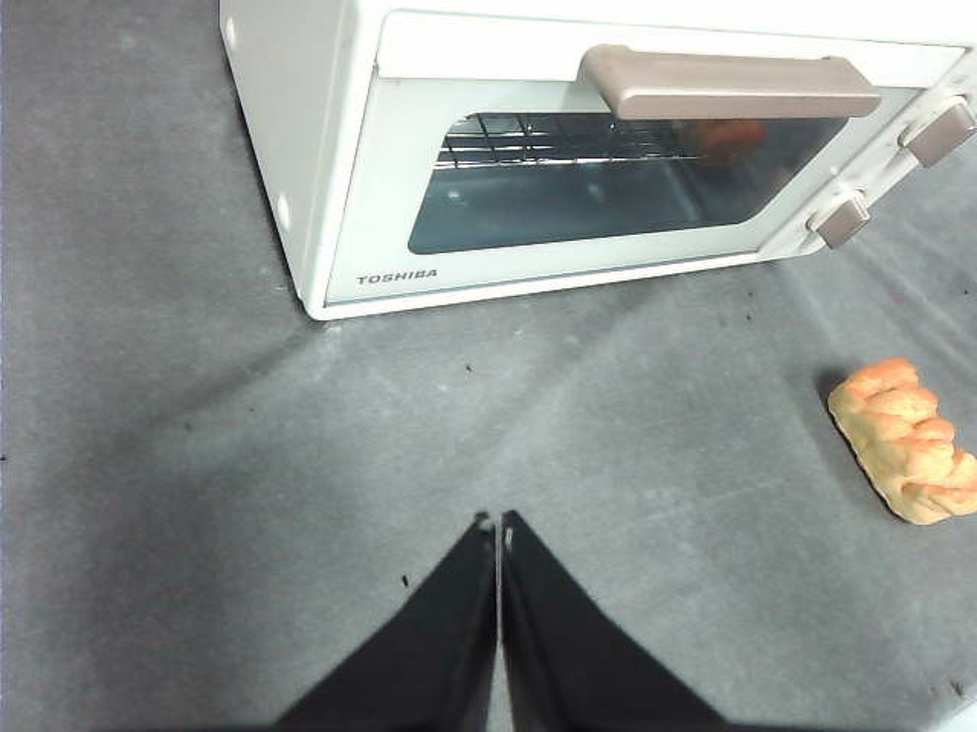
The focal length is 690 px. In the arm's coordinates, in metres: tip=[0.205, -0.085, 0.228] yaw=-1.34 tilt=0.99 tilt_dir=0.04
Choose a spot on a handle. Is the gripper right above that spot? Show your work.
Handle: at (643, 84)
Where the gripper would land: (358, 714)
Offset right in the image: about 0.051 m
Offset up in the image: about 0.165 m
Image right, in the arm's axes = (cos(yaw), sin(yaw)) = (cos(-1.34), sin(-1.34)) = (0.229, -0.973)
Image up, in the arm's axes = (-sin(yaw), cos(yaw)) = (0.973, 0.229)
Move = offset right * image right + offset up * image up = 0.051 * (0.229, -0.973) + 0.165 * (0.973, 0.229) = (0.172, -0.012) m
Goal = tip + move = (0.205, -0.085) + (0.172, -0.012) = (0.377, -0.097) m
Length of the move = sqrt(0.172^2 + (-0.012)^2) = 0.172 m
Lined up (within 0.02 m)? 0.172 >= 0.02, so no
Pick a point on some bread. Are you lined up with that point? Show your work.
Bread: at (924, 476)
Where the gripper would land: (358, 714)
Offset right in the image: about 0.307 m
Offset up in the image: about 0.132 m
Image right, in the arm's axes = (cos(yaw), sin(yaw)) = (cos(-1.34), sin(-1.34)) = (0.229, -0.973)
Image up, in the arm's axes = (-sin(yaw), cos(yaw)) = (0.973, 0.229)
Move = offset right * image right + offset up * image up = 0.307 * (0.229, -0.973) + 0.132 * (0.973, 0.229) = (0.199, -0.268) m
Goal = tip + move = (0.205, -0.085) + (0.199, -0.268) = (0.404, -0.353) m
Length of the move = sqrt(0.199^2 + (-0.268)^2) = 0.334 m
Lined up (within 0.02 m)? 0.334 >= 0.02, so no
